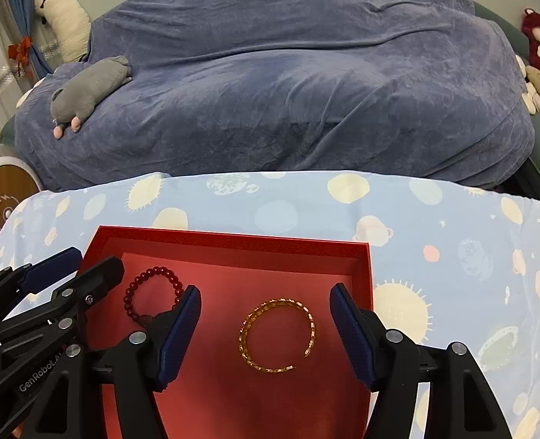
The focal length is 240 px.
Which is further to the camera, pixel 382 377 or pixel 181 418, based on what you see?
pixel 181 418

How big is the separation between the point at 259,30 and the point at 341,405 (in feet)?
3.549

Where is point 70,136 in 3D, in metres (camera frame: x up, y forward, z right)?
(0.340, 0.664, -0.783)

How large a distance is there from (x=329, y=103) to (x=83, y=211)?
0.598m

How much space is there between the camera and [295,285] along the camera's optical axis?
0.190m

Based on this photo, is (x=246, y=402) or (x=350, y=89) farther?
(x=350, y=89)

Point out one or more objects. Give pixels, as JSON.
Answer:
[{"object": "gold bangle", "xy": [278, 335]}]

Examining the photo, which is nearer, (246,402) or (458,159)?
(246,402)

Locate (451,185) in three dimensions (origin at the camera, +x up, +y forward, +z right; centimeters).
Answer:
(4.6, 24.2, 23.3)

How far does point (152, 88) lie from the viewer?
713 millimetres

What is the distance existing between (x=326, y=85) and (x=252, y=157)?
302 mm

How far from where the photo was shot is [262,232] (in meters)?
0.229

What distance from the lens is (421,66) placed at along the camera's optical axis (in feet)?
1.915

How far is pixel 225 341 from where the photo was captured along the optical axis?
0.552 feet

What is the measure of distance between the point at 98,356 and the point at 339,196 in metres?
0.242

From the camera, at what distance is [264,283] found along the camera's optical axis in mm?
194

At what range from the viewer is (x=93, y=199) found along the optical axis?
0.977 feet

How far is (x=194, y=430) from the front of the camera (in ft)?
0.401
